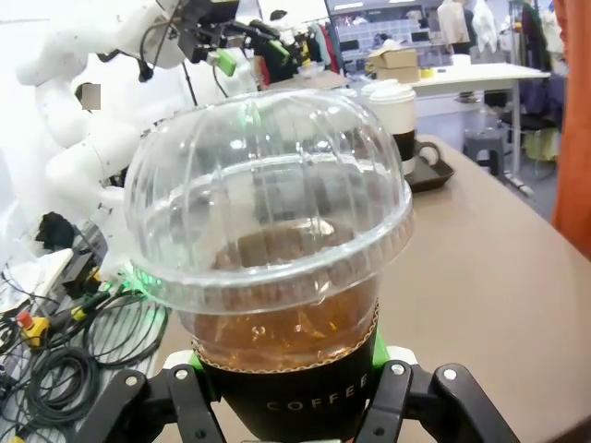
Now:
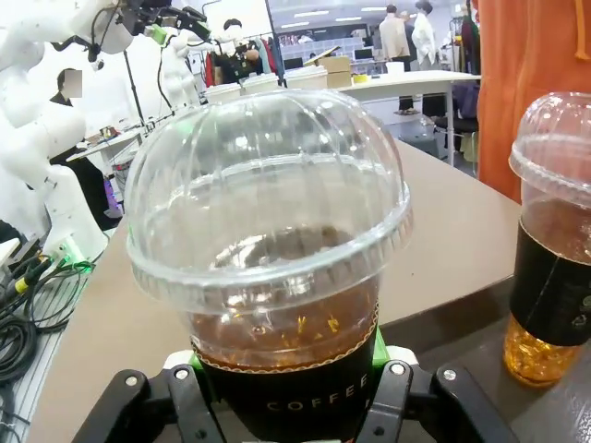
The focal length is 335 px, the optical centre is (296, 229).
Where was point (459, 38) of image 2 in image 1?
[519, 25]
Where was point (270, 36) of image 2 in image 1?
[326, 21]
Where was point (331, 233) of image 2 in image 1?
moved
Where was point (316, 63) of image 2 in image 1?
[382, 56]
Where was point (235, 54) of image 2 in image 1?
[294, 43]
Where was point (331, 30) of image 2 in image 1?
[385, 12]
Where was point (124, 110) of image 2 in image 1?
[179, 101]
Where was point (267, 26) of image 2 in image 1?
[323, 10]
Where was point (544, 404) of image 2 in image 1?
out of view
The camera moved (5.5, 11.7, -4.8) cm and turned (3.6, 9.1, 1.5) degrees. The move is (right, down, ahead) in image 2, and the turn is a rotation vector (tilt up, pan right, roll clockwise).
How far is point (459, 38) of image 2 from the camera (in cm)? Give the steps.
In image 1: (519, 25)
Lens distortion: too large to triangulate
Depth: about 408.2 cm
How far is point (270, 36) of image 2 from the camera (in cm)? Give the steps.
In image 1: (326, 21)
Lens distortion: too large to triangulate
Depth: about 422.5 cm
